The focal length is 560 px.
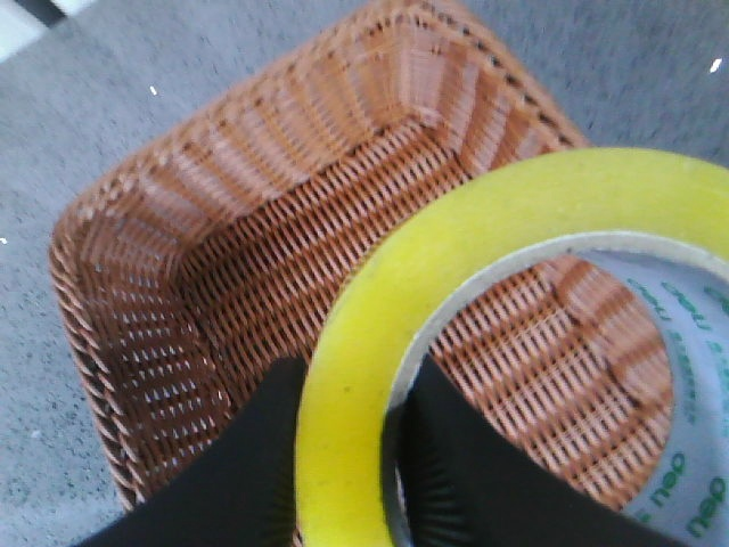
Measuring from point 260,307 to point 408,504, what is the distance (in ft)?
0.74

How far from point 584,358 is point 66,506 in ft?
0.96

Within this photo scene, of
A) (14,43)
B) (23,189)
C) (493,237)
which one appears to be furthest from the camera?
(14,43)

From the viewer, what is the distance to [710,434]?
122 mm

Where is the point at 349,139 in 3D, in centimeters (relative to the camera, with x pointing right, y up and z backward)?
(-0.9, 6.2, -31.9)

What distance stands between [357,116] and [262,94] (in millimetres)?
55

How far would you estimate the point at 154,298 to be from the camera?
31.1 centimetres

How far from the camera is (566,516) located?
62 millimetres

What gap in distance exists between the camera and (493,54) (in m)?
0.26

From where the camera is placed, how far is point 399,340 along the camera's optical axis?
0.09m

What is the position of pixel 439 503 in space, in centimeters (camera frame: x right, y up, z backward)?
(1.0, -3.4, -7.6)

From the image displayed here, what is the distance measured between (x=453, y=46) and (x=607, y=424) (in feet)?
0.62

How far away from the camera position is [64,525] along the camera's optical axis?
12.38 inches

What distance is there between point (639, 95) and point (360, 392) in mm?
296

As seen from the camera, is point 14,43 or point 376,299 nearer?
point 376,299

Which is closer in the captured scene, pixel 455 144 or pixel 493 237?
pixel 493 237

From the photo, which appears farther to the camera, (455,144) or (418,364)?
(455,144)

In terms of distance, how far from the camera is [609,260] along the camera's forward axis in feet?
0.37

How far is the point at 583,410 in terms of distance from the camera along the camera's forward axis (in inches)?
10.23

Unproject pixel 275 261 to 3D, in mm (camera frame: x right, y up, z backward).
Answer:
(-51, -8, -318)

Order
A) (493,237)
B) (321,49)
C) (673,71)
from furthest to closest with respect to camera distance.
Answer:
(673,71) → (321,49) → (493,237)

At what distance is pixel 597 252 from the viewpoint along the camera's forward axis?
10.6 centimetres

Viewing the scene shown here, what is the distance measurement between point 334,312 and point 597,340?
20.5 cm
